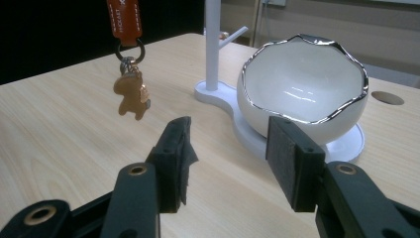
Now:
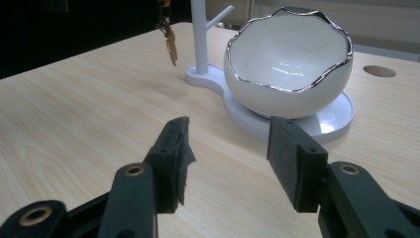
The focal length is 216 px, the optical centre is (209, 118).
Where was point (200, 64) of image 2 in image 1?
[210, 81]
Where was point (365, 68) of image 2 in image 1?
[372, 94]
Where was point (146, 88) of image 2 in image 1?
[154, 102]
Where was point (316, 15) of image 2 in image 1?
[332, 45]
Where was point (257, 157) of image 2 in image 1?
[265, 183]
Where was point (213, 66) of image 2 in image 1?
[223, 84]
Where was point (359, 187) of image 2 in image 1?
on the gripper
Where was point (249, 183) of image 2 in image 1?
[258, 213]
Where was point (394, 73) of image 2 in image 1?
[402, 101]
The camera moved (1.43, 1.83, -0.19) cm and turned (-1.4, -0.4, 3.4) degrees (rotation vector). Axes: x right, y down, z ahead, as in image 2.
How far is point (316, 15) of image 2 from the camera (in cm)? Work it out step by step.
Same point in image 1: (332, 45)
Lens distortion: small
Without the rotation = (332, 45) rotated by (1.4, 0.4, -3.4) degrees = (330, 31)
Disparity in y = 31 - 15 = 16 px
Pixels from centre = 31 - 118 = -87 px
Depth = (focal length · move down - pixels from centre · move ahead) / disparity = (216 · 1.83 - (-87) · (-0.19)) / 16 = (395.28 - 16.53) / 16 = 378.75 / 16 = 23.7 cm
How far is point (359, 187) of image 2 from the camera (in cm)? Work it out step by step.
Same point in image 1: it moves with the camera, so can't triangulate
Estimated depth ≈ 5.9 cm
